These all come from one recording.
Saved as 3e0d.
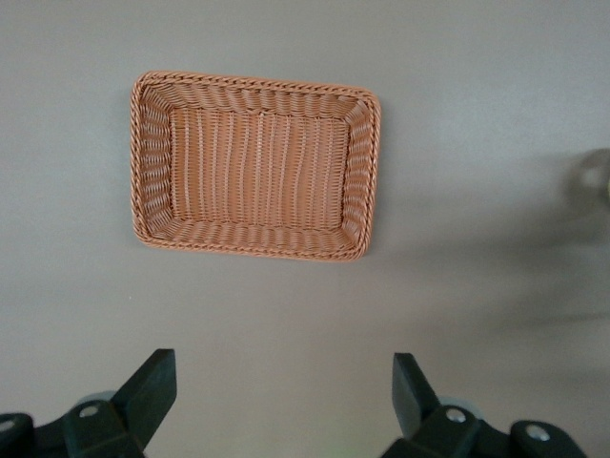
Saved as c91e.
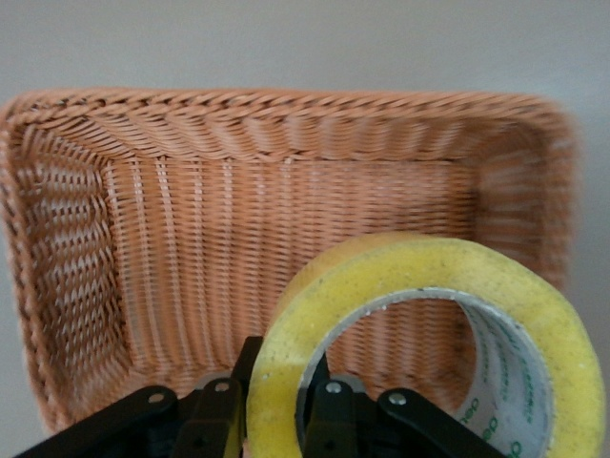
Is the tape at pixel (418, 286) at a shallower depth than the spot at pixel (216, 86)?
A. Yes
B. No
A
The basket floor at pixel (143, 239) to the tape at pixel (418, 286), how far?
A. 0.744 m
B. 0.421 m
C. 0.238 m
C
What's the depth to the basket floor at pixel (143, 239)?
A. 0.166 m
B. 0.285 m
B
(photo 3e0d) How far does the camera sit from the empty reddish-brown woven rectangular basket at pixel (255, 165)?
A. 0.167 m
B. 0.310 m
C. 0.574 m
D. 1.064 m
C
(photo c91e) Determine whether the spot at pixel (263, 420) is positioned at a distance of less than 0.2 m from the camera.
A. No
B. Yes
B
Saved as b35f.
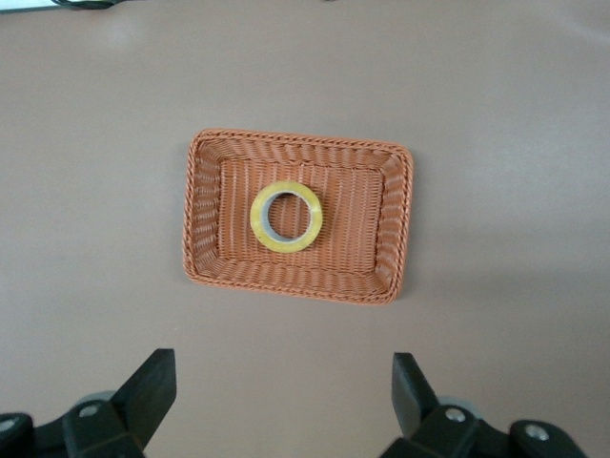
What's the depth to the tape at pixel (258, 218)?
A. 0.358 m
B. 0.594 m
B
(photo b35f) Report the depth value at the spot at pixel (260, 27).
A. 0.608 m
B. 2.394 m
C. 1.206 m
A
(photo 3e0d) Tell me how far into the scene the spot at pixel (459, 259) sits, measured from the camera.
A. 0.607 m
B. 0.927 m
A
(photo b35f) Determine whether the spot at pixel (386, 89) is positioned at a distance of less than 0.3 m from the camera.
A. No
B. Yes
A
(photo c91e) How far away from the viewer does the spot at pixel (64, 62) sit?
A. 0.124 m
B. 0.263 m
B
